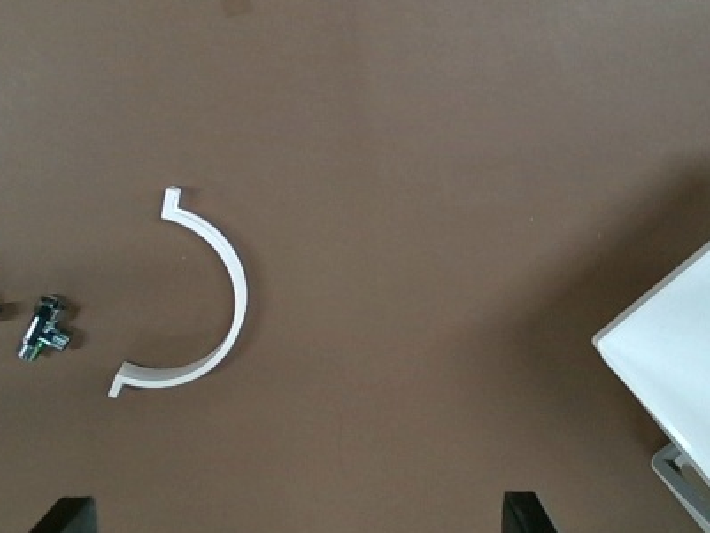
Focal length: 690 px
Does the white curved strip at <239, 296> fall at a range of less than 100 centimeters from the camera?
Yep

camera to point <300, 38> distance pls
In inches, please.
22.3 inches

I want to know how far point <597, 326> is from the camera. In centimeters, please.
63.1 centimeters

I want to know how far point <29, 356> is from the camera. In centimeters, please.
61.1 centimeters

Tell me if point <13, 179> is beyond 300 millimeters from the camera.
Yep

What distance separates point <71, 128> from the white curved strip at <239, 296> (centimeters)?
20.3 centimeters

